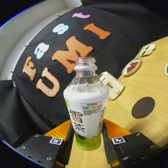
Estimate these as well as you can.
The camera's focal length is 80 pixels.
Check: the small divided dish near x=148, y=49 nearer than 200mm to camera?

no

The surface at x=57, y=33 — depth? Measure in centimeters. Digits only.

70.5

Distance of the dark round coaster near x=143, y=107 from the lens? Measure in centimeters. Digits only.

20.5

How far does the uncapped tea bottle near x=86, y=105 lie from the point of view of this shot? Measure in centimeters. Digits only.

7.8

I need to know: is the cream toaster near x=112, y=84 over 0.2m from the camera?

yes

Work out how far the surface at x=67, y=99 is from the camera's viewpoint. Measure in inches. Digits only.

3.3

